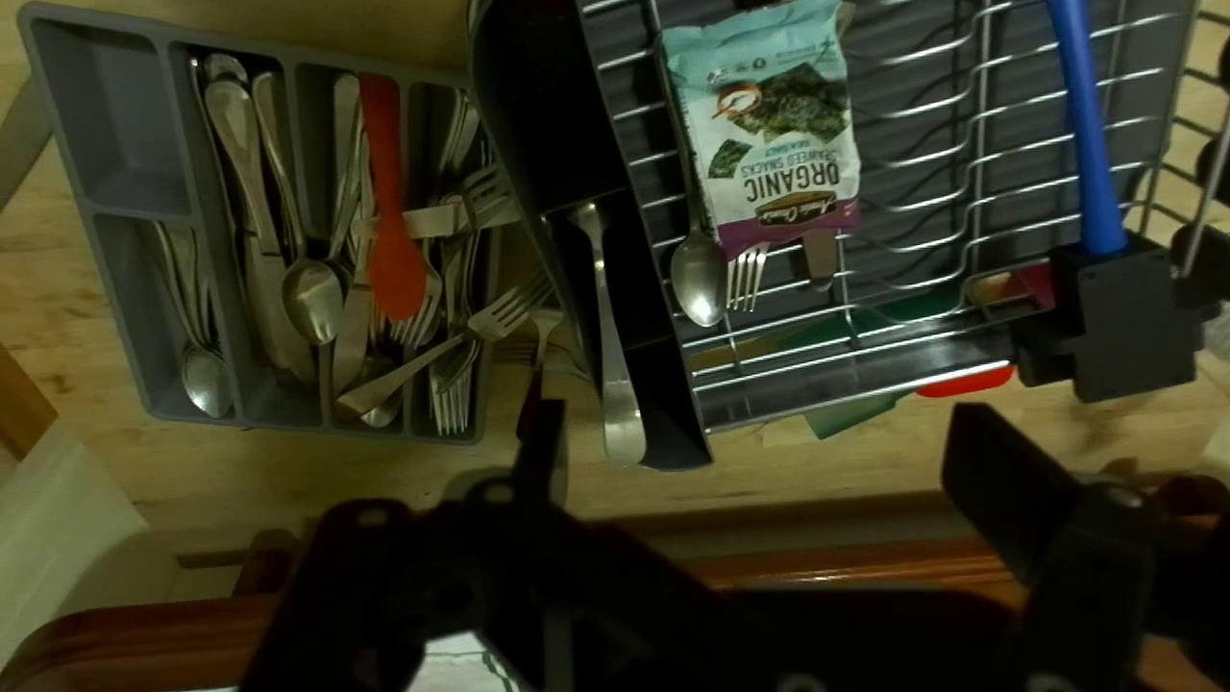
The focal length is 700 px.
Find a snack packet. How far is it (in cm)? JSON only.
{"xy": [757, 92], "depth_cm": 36.2}
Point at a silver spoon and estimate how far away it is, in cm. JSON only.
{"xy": [203, 373], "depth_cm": 54.1}
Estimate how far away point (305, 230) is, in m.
0.47
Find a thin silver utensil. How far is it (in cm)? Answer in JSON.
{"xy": [621, 409], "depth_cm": 39.0}
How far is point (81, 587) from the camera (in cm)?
82.5
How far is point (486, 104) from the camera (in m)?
0.30
